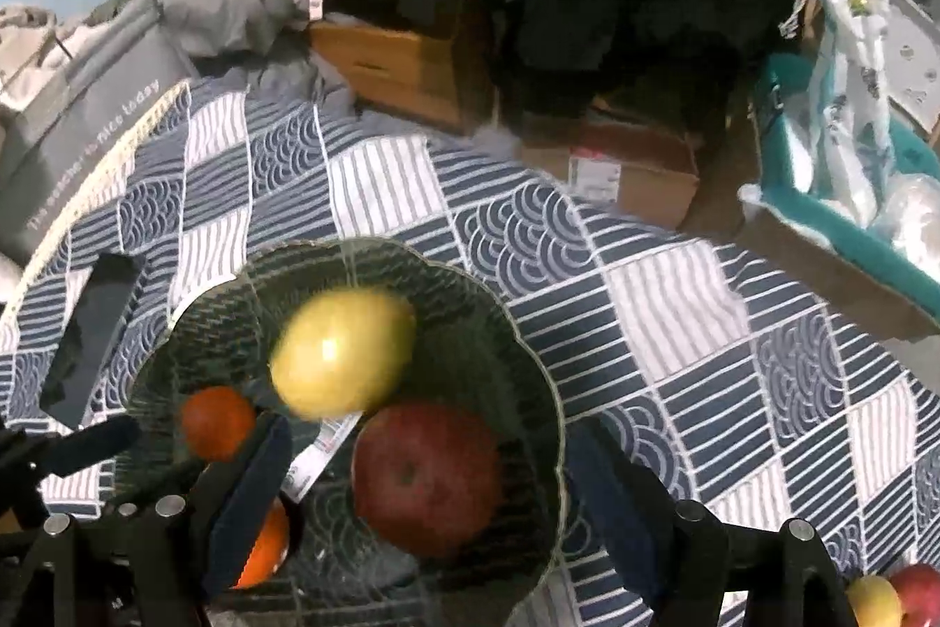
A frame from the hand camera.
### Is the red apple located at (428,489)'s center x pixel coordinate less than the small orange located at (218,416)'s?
No.

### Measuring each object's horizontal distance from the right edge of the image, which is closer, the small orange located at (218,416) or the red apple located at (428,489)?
The red apple.

